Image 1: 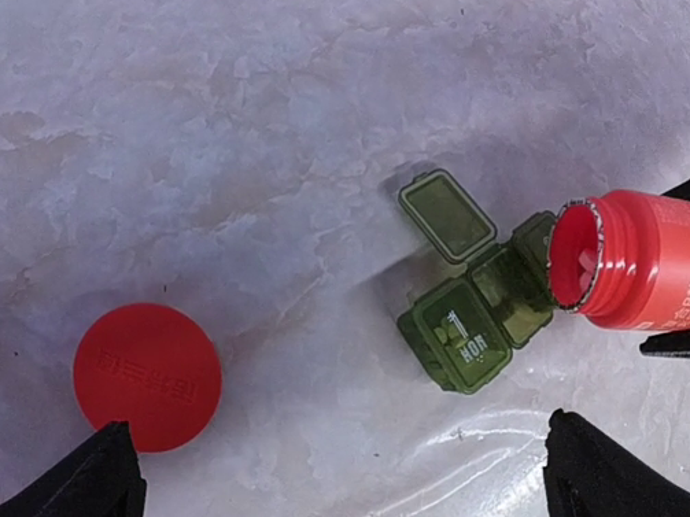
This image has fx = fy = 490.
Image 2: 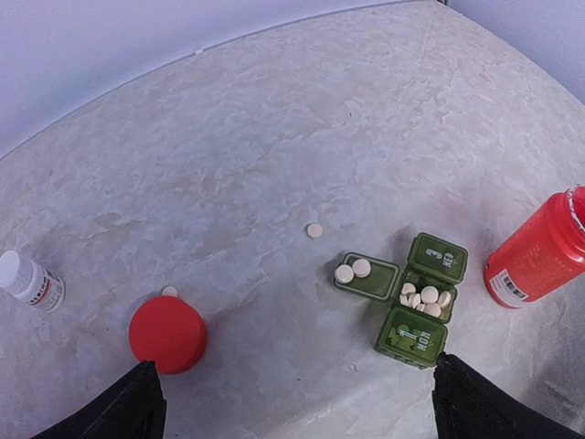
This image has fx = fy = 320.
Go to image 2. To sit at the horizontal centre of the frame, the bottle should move right.
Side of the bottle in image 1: right.
